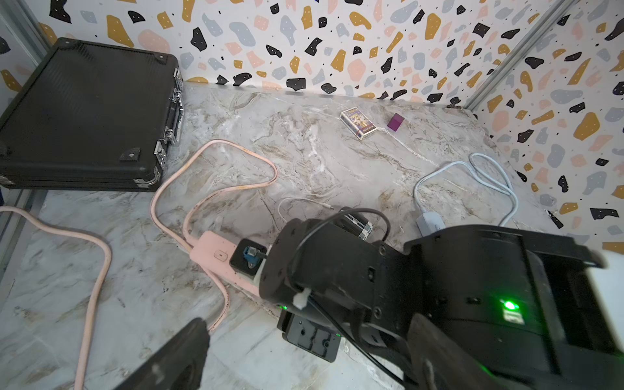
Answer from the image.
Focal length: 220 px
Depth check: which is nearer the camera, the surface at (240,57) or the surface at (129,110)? The surface at (129,110) is closer.
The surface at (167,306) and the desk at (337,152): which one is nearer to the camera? Pretty sure it's the surface at (167,306).
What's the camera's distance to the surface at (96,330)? It's 27 cm away.
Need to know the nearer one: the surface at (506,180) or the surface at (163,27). Closer: the surface at (163,27)
